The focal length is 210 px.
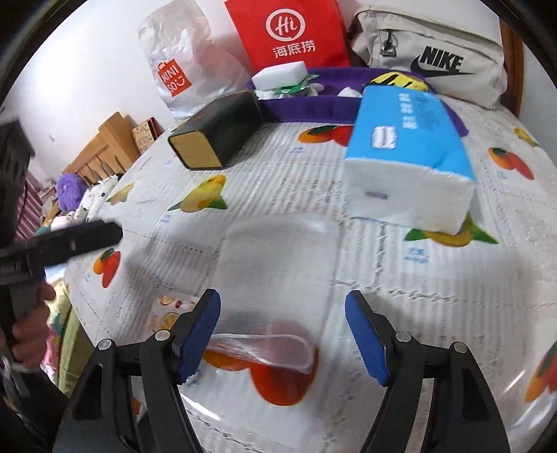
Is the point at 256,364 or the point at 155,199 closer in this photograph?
the point at 256,364

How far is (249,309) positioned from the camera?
138mm

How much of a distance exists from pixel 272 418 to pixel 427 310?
0.370 ft

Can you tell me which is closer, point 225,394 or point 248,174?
point 225,394

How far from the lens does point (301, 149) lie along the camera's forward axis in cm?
23.3

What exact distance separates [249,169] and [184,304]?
6.30 inches

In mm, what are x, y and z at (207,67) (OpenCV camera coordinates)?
(-171, -381, 349)

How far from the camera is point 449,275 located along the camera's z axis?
11.0cm

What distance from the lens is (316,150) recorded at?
0.740 ft

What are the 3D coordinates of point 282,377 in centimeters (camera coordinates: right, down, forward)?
(-0.1, 8.2, 10.7)

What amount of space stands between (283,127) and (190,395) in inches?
12.60

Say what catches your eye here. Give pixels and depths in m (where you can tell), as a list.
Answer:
- beige Nike pouch (428, 56)
- blue-and-white tissue pack (411, 153): 0.104 m
- small fruit-print tissue packet (167, 314): 0.150 m
- purple fabric tray (306, 105): 0.249 m
- white Miniso bag (181, 70): 0.337 m
- white sponge block (280, 75): 0.269 m

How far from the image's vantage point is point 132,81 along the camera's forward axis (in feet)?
1.746

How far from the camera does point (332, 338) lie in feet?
0.372

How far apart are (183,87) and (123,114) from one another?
640mm

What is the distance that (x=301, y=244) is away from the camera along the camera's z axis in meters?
0.157

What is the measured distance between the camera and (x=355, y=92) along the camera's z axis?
0.829ft

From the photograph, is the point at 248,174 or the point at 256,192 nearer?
the point at 256,192
